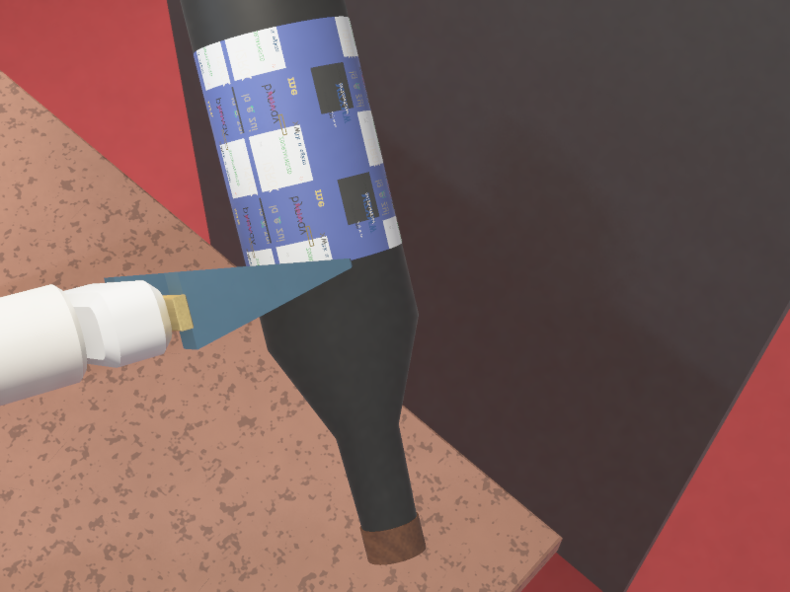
**Along the viewing direction, how far away is the bottle near (314, 212)?**
23.1 inches

**Along the viewing direction, how far away is the point at (542, 250)?**
49.2 inches

**Along the viewing direction, how far away is the point at (532, 290)?**
51.8 inches

**Along the viewing direction, how far away is the point at (337, 180)?**
23.1 inches

**Along the viewing direction, how far away is the point at (315, 341)?**
23.4 inches

**Along the viewing direction, how far away is the point at (490, 341)?**
57.7 inches

**Tell me the distance from the viewpoint to the point at (292, 168).**
23.0 inches

